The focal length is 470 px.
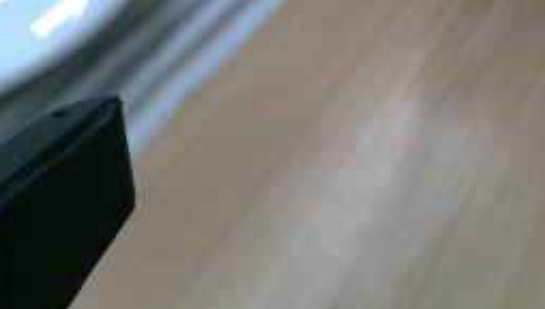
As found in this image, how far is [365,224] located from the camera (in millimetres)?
181

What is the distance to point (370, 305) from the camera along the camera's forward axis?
0.546ft

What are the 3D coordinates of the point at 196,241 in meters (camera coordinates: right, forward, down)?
(-0.030, 0.195, 0.034)

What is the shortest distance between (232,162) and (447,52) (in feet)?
0.37

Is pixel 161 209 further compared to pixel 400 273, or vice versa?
pixel 161 209

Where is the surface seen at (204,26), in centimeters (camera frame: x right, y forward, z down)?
(-3.7, 25.9, -7.1)

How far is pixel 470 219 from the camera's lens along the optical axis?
0.17m

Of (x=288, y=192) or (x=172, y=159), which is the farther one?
(x=172, y=159)

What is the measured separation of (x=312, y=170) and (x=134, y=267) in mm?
80

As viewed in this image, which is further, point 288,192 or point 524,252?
point 288,192

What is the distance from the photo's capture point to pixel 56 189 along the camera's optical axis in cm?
6.9

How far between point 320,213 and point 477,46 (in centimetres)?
11.2

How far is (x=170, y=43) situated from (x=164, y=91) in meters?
0.03

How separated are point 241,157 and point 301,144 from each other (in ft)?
0.09

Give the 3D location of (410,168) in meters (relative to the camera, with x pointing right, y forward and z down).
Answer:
(0.057, 0.188, 0.006)

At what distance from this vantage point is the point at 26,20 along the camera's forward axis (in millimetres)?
284

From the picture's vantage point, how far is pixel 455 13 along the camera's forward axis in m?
0.23

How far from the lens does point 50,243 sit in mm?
69

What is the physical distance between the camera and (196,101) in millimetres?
232

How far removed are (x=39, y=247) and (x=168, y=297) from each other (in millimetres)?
127

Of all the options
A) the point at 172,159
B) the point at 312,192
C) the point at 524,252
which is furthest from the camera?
the point at 172,159

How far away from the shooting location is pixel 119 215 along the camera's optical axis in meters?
0.08

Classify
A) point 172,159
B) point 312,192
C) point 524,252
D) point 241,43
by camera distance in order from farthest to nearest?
point 241,43
point 172,159
point 312,192
point 524,252
